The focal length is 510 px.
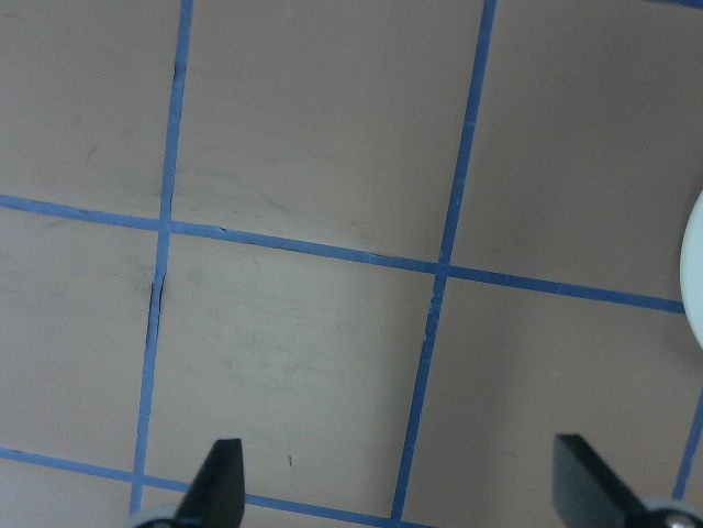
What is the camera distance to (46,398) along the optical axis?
0.461 metres

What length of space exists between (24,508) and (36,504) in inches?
0.53

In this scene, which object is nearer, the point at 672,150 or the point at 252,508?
the point at 672,150

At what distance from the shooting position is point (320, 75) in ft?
1.345

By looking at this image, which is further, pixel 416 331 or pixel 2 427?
pixel 2 427

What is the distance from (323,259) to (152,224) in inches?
5.89

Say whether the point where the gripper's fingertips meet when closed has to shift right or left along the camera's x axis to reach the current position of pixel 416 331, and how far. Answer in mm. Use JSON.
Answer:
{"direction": "right", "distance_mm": 40}

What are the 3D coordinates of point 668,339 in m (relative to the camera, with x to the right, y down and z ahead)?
(0.261, 0.064, 0.424)

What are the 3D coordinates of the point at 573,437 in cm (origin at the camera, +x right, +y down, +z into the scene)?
(6.1, 4.8, 14.1)

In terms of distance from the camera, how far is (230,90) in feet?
1.363

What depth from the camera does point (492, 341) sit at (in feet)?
1.417

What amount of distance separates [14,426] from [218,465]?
17.75 inches

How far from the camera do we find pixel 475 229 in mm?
420

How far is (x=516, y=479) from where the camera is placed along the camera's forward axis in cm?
44.8

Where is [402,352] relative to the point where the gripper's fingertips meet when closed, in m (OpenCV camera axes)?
(0.028, 0.018, 0.277)

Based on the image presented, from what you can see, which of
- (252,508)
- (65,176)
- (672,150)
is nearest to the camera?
(672,150)

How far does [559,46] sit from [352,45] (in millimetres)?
163

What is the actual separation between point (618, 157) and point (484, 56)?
0.134 meters

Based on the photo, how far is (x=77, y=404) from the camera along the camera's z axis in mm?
460

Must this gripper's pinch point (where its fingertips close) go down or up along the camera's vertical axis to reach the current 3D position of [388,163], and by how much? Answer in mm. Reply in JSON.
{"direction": "up", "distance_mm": 140}

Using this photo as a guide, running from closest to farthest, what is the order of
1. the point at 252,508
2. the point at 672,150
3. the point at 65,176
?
the point at 672,150 < the point at 65,176 < the point at 252,508

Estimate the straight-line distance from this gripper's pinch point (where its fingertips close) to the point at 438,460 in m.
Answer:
0.317

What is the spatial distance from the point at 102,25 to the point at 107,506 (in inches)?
16.78

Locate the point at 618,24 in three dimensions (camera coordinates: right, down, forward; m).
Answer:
(0.204, -0.185, 0.394)

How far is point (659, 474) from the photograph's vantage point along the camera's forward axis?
440 mm

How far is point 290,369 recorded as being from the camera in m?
0.445
